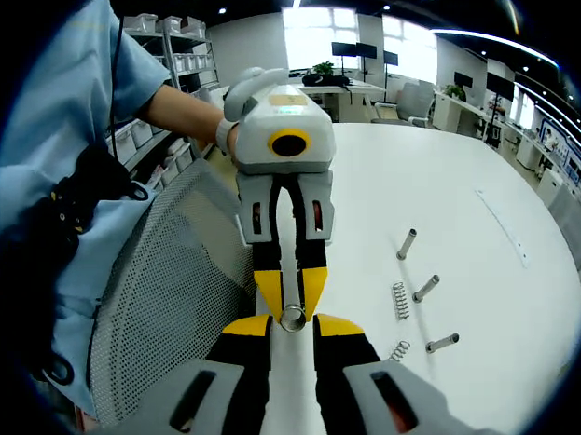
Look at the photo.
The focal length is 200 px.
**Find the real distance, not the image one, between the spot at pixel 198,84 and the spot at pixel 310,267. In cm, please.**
336.4

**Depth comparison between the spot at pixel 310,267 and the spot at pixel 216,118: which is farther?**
spot at pixel 216,118

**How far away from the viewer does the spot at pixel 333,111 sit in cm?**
273.6

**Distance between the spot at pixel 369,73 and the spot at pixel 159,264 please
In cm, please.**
496.6

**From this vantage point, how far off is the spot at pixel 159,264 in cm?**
19.4

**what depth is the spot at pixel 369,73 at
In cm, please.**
330.4

